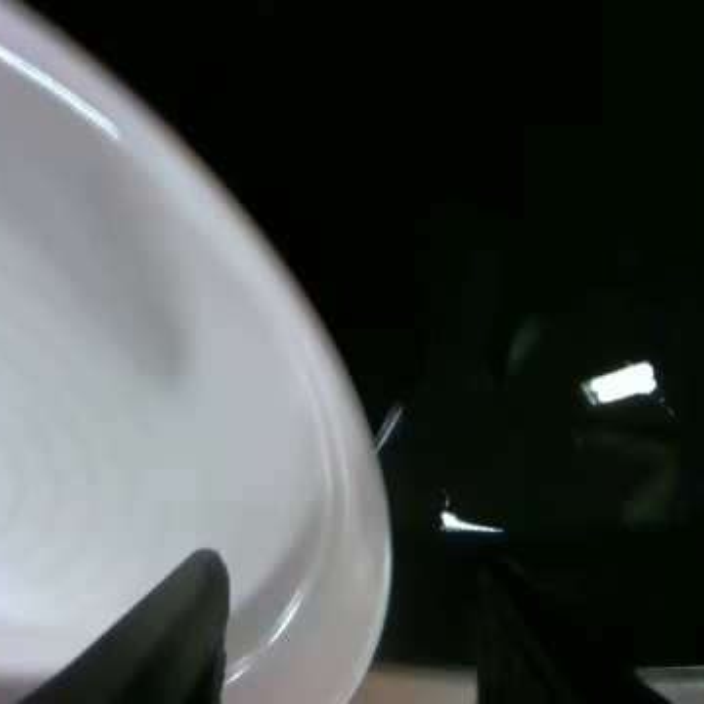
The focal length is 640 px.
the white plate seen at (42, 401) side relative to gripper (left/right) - Left
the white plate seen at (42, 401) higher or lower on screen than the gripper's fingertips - Higher
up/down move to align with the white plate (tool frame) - 0.011 m up
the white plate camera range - 0.123 m
